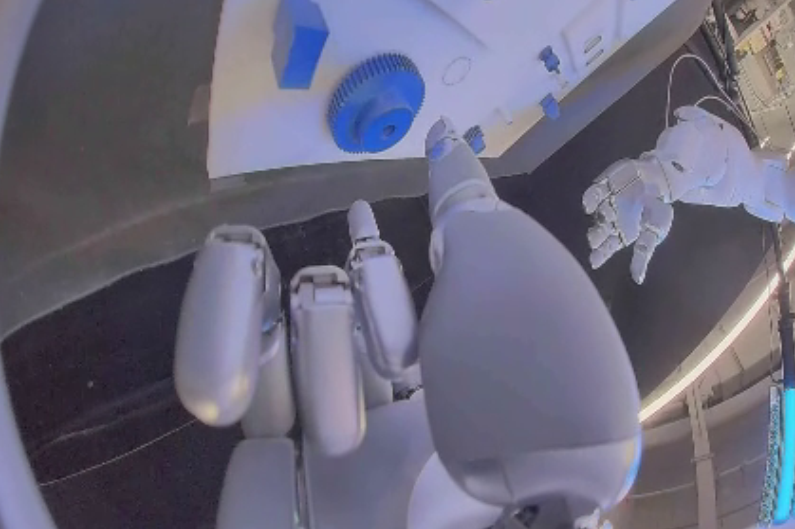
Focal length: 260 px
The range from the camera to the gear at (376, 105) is 12.4 cm.
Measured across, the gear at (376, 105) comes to 5.7 cm.
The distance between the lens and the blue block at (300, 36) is 6.3 cm.
